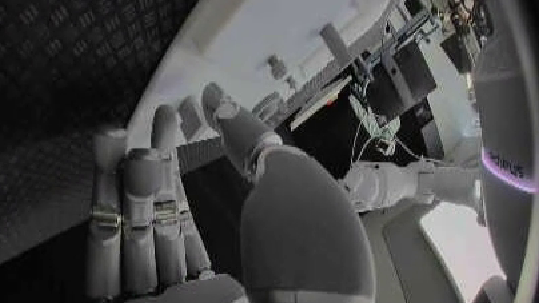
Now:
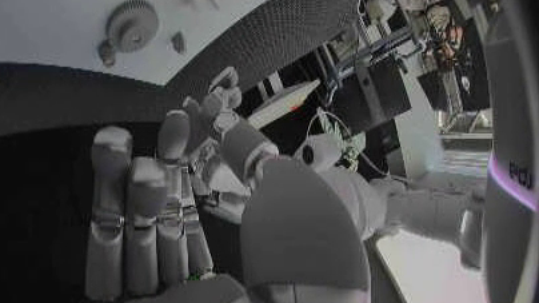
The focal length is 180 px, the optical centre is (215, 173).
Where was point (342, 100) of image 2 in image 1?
[374, 92]
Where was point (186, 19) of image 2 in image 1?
[287, 90]
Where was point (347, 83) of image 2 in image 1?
[377, 75]
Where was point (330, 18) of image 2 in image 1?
[364, 44]
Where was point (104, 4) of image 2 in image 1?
[258, 98]
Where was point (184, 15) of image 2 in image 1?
[287, 88]
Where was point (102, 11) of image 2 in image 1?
[255, 102]
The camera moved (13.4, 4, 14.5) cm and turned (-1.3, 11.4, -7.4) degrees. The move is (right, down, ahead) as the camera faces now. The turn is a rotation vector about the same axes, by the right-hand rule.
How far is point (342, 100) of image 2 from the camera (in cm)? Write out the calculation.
Same point in image 1: (374, 92)
Lens distortion: too large to triangulate
Depth by eye ≈ 104.6 cm
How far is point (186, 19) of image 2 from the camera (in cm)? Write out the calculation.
Same point in image 1: (287, 90)
Lens distortion: too large to triangulate
Depth by eye ≈ 21.0 cm
